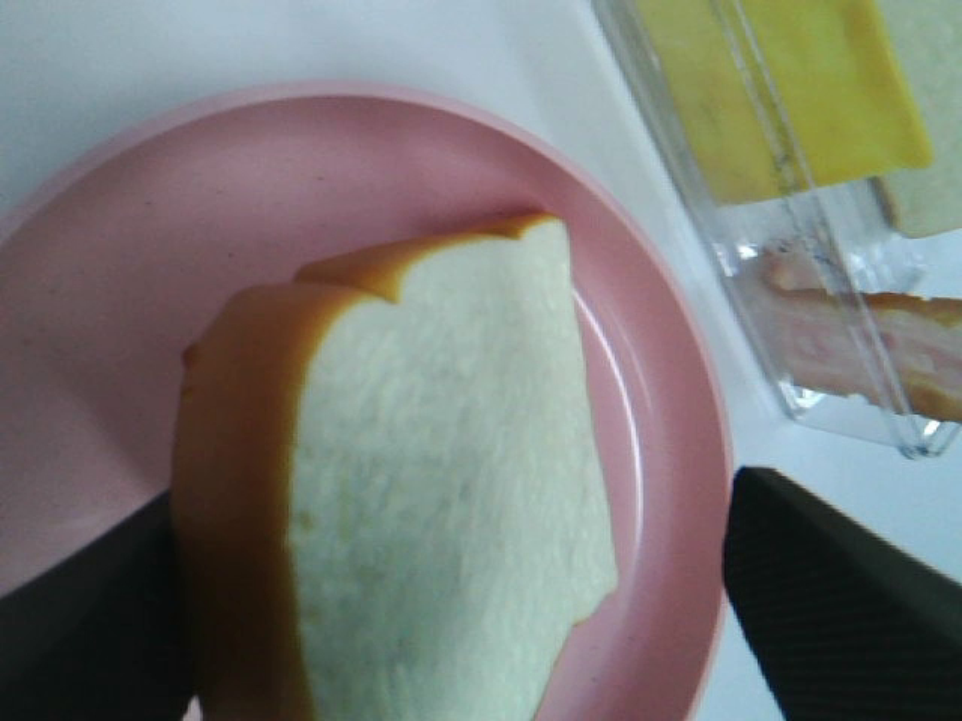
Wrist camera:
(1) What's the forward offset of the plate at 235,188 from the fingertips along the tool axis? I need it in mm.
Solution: 68 mm
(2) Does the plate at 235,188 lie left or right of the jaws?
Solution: Left
